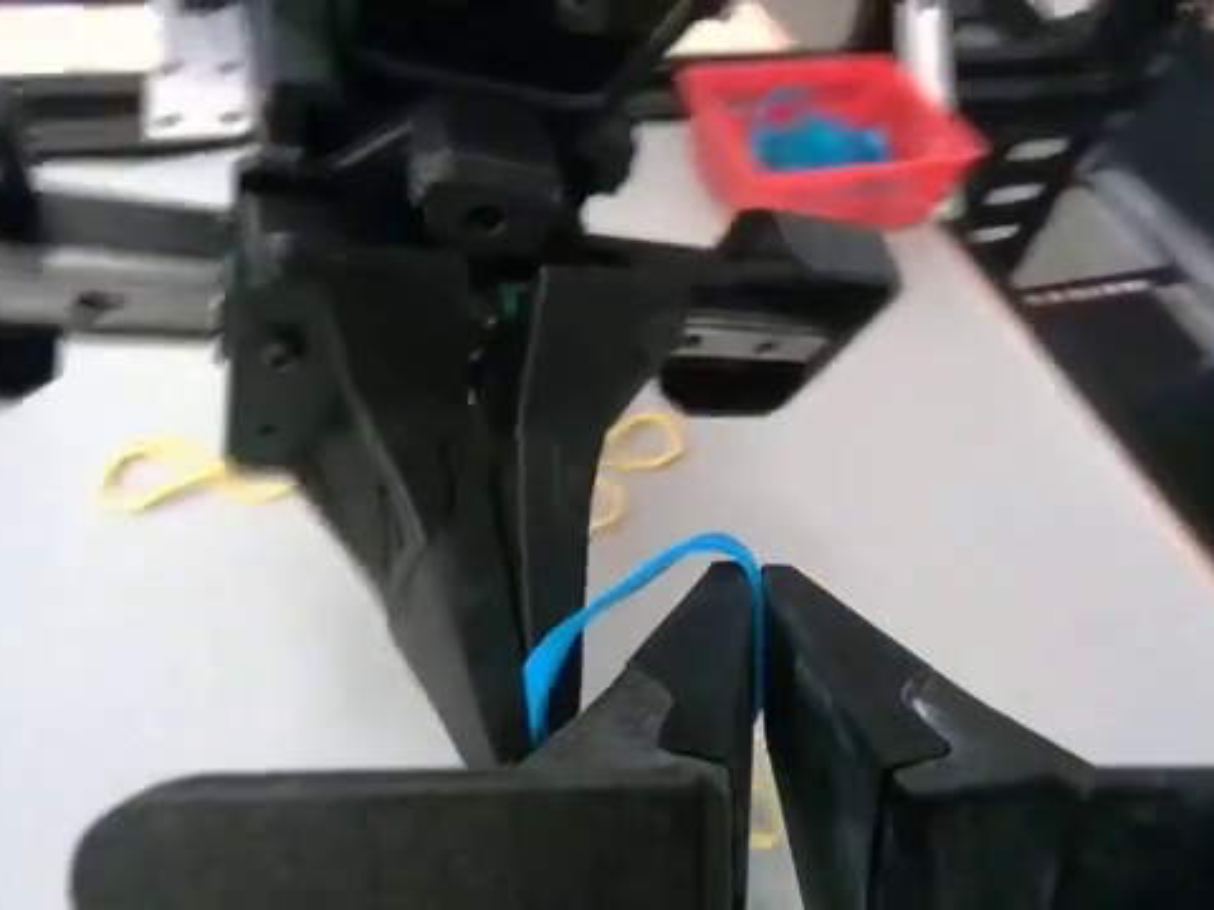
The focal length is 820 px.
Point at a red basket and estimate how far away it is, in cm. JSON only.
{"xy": [886, 193], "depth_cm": 47.5}
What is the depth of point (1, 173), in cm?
10.3
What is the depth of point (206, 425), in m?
0.346
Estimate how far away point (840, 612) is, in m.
0.089
